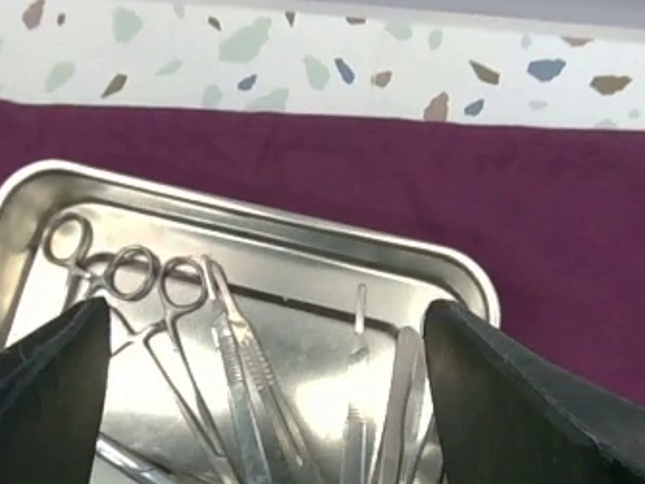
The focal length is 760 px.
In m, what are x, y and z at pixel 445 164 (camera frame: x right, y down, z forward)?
(0.061, -0.039, 0.384)

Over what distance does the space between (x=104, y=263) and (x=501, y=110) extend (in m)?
0.218

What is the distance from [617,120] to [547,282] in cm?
9.2

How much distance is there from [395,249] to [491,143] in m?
0.086

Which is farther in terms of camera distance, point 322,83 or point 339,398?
point 322,83

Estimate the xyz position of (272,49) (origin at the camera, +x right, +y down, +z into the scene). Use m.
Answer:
(-0.028, -0.105, 0.411)

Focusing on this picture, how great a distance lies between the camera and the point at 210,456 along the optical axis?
1.169ft

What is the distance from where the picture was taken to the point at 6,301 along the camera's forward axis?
0.378m

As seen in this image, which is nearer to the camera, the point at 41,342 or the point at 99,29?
the point at 41,342

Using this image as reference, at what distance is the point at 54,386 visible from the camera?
11.0 centimetres

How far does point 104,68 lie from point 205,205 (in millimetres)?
120

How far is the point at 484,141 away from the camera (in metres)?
0.385

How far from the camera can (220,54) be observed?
41.3cm

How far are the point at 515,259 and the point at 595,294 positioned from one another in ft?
0.130

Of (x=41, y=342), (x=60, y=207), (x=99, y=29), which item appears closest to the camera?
(x=41, y=342)

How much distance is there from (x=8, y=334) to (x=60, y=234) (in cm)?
5.8

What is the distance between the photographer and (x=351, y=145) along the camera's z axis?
0.390m

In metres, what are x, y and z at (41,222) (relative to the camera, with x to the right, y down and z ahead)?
(-0.147, -0.010, 0.388)

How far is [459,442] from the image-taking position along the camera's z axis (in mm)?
126

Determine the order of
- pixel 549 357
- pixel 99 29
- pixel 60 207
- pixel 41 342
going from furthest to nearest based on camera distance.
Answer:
pixel 99 29 > pixel 60 207 > pixel 549 357 > pixel 41 342

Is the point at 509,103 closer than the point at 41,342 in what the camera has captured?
No

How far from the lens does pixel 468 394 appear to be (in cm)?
12.0

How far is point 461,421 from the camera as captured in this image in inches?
4.89
